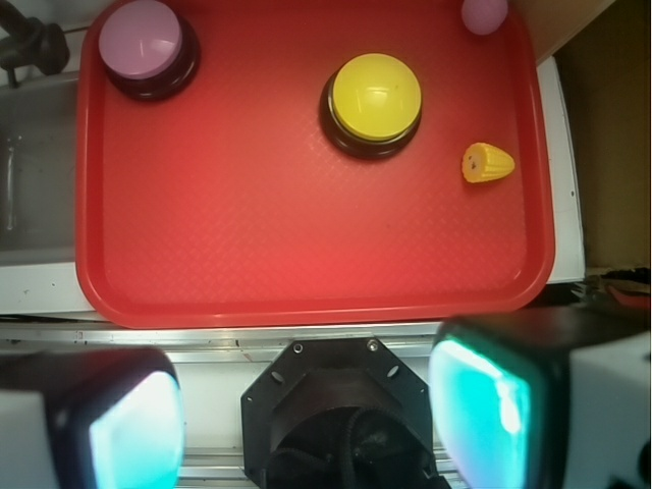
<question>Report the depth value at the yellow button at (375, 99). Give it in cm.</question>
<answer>It's roughly 25.4cm from the lens.</answer>
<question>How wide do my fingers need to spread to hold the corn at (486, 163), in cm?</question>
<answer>Somewhere near 4.4cm.</answer>
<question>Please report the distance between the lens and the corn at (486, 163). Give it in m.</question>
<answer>Around 0.271m.</answer>
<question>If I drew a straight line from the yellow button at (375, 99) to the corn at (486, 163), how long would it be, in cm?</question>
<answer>That's roughly 10.6cm.</answer>
